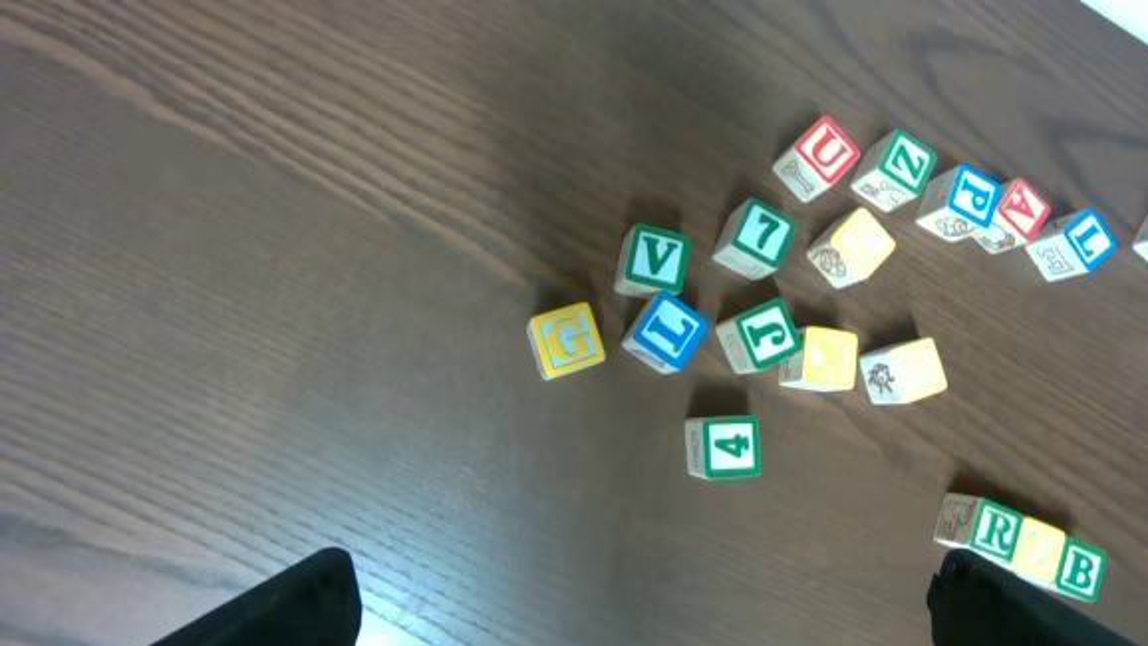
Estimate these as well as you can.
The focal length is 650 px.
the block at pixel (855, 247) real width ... 4.0 cm
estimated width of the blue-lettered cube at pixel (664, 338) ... 3.4 cm
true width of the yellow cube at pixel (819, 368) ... 3.5 cm
